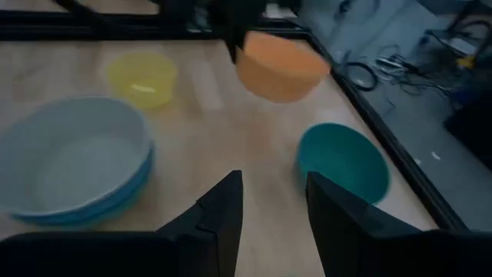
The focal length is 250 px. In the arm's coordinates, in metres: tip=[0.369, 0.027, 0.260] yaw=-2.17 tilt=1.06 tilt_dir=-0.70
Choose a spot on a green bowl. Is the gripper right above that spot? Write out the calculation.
Green bowl: pixel (339, 154)
Spot straight below the gripper: below the image
Error right in the image ≈ 0.195 m
Error up in the image ≈ 0.208 m
Image right, in the arm's axes = (cos(yaw), sin(yaw)) = (cos(-2.17), sin(-2.17)) = (-0.564, -0.826)
Image up, in the arm's axes = (-sin(yaw), cos(yaw)) = (0.826, -0.564)
Move = error right × image right + error up × image up = 0.195 × (-0.564, -0.826) + 0.208 × (0.826, -0.564) = (0.062, -0.278) m
Goal = tip + move = (0.369, 0.027) + (0.062, -0.278) = (0.431, -0.251) m
Distance to move = √(0.062² + (-0.278)²) = 0.285 m
Lined up (within 0.02 m)? 0.285 ≥ 0.02, so no
